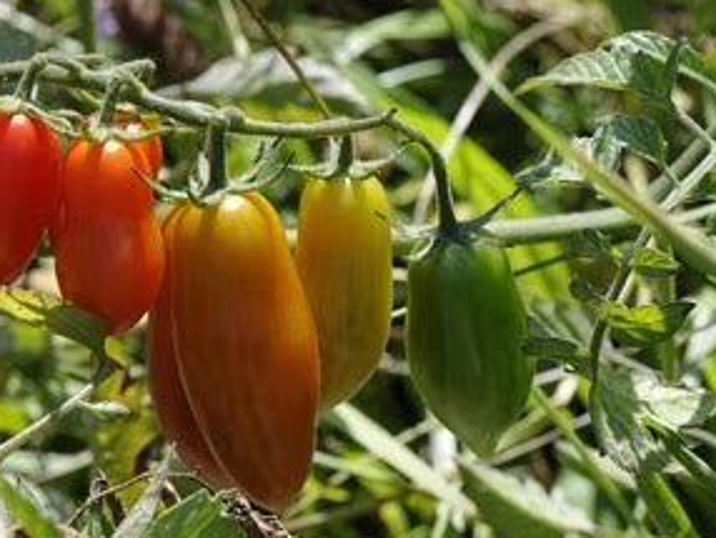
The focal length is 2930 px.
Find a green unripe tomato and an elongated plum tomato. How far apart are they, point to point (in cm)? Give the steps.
Green unripe tomato: at (469, 341), depth ≈ 62.7 cm
Elongated plum tomato: at (246, 344), depth ≈ 61.5 cm
Offset in the image plane ≈ 4.8 cm
Depth offset = 62.7 − 61.5 = 1.2 cm
Distance = √(offset in the image plane² + depth offset²) = √(4.8² + 1.2²) = 4.9 cm
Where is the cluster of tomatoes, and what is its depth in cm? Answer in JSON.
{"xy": [244, 296], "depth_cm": 61.3}
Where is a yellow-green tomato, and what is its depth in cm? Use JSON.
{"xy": [346, 279], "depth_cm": 62.9}
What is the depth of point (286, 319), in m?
0.618
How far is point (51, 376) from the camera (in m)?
0.860
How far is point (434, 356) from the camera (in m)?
0.632
